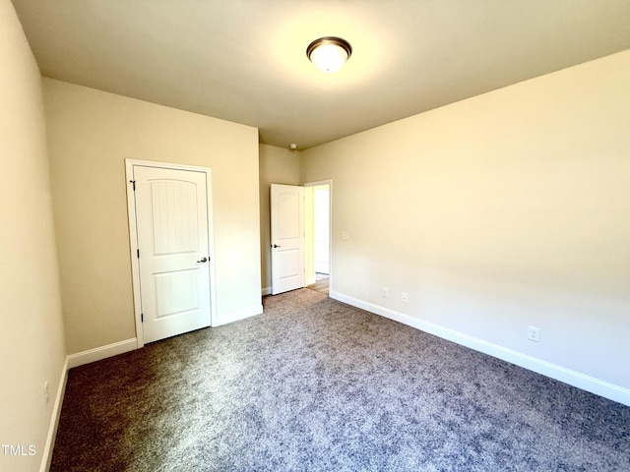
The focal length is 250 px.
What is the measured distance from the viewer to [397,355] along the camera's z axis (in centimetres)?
265

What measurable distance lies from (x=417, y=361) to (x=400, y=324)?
87 cm

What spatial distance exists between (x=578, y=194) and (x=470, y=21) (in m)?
1.70

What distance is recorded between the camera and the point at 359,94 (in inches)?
102

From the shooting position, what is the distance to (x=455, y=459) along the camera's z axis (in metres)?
1.52

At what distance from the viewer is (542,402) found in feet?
6.49

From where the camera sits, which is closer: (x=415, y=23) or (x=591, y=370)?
(x=415, y=23)

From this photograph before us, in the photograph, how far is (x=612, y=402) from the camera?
6.48 feet

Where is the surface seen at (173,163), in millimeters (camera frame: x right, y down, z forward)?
(-1669, -855, 2920)

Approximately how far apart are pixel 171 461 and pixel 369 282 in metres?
2.96

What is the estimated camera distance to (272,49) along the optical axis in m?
1.87

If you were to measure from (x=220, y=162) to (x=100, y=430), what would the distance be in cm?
280

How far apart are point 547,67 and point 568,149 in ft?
2.37

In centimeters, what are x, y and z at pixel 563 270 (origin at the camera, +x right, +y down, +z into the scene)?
(222, 31, 221)

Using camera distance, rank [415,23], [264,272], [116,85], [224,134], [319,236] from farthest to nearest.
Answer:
[319,236], [264,272], [224,134], [116,85], [415,23]

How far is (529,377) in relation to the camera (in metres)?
2.28

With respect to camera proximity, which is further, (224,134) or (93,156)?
(224,134)

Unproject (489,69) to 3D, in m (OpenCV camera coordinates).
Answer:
(1.51, -1.44, 2.14)

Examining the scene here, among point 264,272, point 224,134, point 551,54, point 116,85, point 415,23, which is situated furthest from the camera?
point 264,272

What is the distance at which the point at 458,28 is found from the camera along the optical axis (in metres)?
1.66

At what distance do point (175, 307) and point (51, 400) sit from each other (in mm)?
1365

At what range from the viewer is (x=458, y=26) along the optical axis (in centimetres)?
165

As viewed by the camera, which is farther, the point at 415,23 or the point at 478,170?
the point at 478,170
